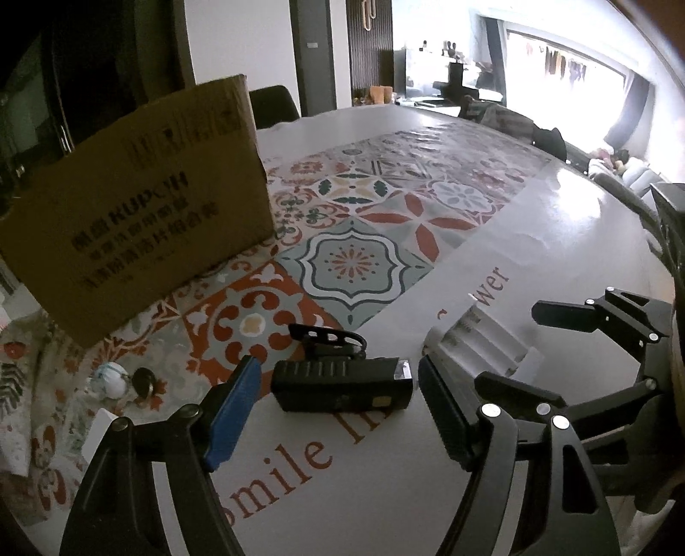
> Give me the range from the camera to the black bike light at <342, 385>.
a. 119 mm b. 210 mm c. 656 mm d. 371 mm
a. 119 mm
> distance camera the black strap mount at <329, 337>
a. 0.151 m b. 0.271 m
a. 0.151 m
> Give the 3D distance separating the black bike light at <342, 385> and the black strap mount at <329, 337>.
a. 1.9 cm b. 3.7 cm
b. 3.7 cm
